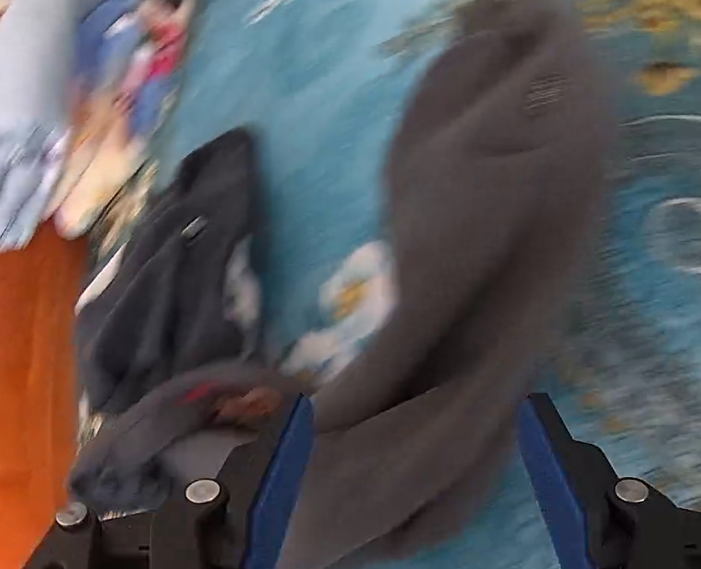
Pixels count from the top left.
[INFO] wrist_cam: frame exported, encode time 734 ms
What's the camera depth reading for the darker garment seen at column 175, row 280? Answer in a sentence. Its depth is about 13.7 inches.
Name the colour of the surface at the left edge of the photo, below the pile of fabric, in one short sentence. The surface there is orange.
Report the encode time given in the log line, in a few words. 734 ms
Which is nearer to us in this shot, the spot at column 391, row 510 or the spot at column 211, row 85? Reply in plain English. The spot at column 391, row 510, by the look of it.
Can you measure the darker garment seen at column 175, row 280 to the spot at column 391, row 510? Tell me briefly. 9.8 inches or so.
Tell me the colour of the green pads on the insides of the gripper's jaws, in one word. Blue
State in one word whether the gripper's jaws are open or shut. Open
